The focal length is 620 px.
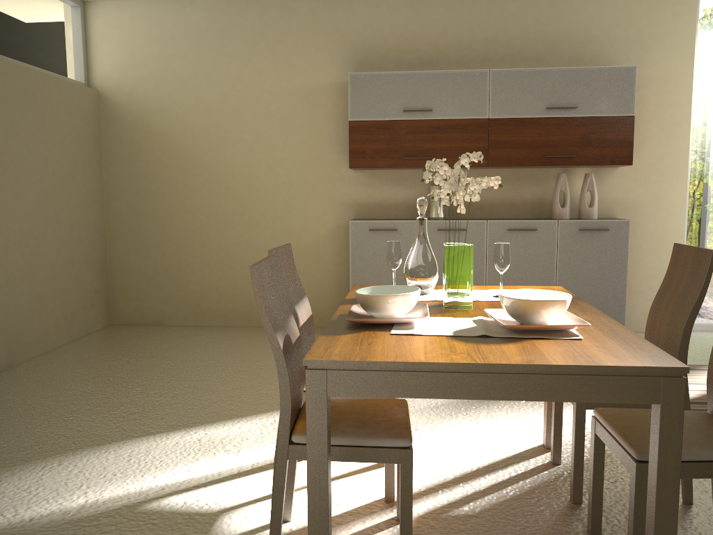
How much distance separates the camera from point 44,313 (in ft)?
16.0

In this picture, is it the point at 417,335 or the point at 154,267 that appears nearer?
the point at 417,335

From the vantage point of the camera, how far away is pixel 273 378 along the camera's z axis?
419cm

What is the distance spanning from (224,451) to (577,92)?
3.89m

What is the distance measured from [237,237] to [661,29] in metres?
4.09

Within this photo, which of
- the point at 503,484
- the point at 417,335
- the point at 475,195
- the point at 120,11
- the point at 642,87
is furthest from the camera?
the point at 120,11

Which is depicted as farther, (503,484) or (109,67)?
(109,67)

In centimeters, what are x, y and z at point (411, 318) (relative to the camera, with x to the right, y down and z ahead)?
(18, 17, 204)

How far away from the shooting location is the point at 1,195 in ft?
14.3

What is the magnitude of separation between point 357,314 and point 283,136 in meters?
3.69

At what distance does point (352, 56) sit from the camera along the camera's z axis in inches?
214

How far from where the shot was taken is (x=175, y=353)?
16.0 feet

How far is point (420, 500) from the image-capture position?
250 cm

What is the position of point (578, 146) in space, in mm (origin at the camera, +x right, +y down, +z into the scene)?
(1811, -984, 5028)

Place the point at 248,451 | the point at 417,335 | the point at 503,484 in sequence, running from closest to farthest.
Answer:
the point at 417,335 < the point at 503,484 < the point at 248,451

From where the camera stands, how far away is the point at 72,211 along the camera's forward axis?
5.26m

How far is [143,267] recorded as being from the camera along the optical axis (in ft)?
19.2

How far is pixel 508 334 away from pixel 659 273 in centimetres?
411

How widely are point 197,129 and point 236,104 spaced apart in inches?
16.9

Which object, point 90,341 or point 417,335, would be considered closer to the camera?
point 417,335

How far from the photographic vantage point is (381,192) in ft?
18.3

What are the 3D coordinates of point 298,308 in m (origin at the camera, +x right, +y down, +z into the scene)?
(-0.24, 0.17, 2.60)

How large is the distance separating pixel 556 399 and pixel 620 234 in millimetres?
3873
